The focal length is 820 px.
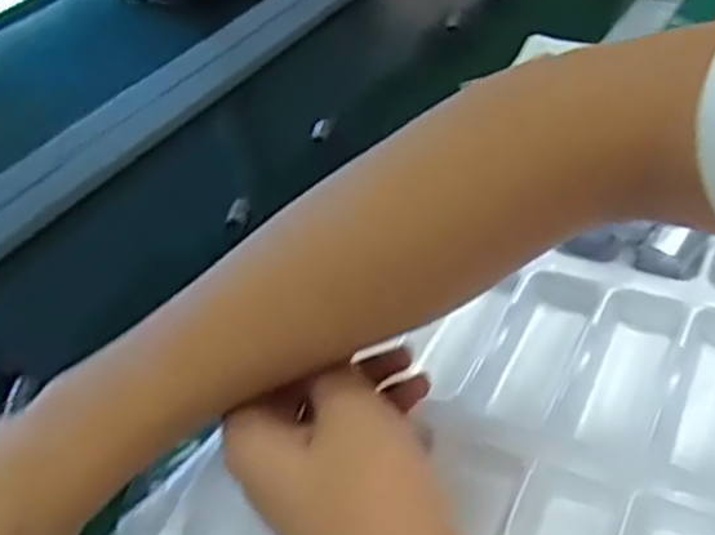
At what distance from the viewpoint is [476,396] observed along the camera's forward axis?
44.9 cm

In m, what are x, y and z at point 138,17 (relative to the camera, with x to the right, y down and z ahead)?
(-0.275, -0.321, 1.062)

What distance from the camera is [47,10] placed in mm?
1069

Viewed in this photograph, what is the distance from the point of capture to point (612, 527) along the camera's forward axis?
340 mm

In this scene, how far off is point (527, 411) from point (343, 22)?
37.63 inches

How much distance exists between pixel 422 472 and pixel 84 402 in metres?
0.136

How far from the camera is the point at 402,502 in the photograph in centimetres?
30.3

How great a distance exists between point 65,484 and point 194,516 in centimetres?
5.5

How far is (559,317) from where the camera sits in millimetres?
434

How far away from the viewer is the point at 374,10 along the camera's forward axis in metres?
1.316

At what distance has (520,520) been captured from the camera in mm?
352

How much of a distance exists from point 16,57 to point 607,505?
104.1 centimetres

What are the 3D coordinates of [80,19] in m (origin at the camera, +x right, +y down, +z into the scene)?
(-0.349, -0.320, 1.076)

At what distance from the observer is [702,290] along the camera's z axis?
15.38 inches

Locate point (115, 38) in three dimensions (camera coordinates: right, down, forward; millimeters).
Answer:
(-314, -305, 1102)

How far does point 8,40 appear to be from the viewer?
110.9 centimetres

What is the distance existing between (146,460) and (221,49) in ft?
2.077

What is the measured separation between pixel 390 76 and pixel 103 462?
3.649 feet
